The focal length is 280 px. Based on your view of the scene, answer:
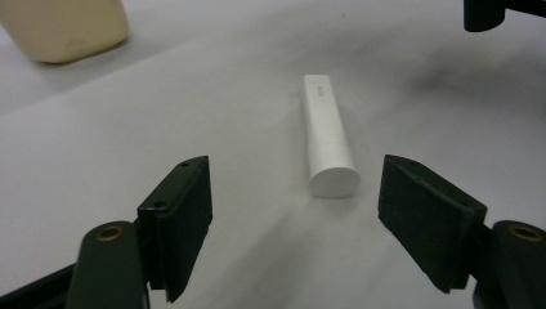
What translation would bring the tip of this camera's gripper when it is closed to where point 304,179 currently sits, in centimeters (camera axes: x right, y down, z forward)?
(0.9, 0.7, 5.3)

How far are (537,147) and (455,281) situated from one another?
18.6cm

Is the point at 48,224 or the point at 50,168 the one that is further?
the point at 50,168

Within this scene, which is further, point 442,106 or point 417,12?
point 417,12

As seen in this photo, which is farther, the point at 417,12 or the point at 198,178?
the point at 417,12

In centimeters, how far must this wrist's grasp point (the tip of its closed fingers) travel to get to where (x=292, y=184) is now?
5.1

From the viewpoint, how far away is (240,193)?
0.519ft

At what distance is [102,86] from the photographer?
0.215m

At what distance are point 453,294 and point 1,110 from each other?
0.294 metres

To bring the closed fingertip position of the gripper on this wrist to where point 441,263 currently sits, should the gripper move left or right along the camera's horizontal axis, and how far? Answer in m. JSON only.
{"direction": "right", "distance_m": 0.035}

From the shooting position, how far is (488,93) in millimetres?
230

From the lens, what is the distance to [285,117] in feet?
0.658

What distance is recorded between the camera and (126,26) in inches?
9.62

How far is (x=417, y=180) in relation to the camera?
8.1 centimetres

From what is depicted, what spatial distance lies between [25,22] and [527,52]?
0.436m

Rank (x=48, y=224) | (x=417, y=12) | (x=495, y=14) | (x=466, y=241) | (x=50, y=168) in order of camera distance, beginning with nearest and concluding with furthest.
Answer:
(x=466, y=241), (x=48, y=224), (x=50, y=168), (x=495, y=14), (x=417, y=12)

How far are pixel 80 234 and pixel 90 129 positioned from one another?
78mm

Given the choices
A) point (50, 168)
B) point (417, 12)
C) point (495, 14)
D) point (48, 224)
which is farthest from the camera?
point (417, 12)

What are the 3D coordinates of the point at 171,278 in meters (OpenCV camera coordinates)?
(-0.026, 0.032, 0.071)

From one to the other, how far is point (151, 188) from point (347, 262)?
11.2cm

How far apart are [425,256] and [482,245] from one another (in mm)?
16

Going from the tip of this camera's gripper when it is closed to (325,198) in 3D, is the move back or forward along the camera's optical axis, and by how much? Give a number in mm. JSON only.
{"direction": "forward", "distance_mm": 45}

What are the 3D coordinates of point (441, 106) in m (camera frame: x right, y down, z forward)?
(0.131, -0.038, 0.216)

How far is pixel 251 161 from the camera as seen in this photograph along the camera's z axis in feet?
0.568

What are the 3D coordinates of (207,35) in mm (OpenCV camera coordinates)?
(-64, -117, 273)

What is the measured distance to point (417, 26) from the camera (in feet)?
1.002

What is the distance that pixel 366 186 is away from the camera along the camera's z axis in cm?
16.5
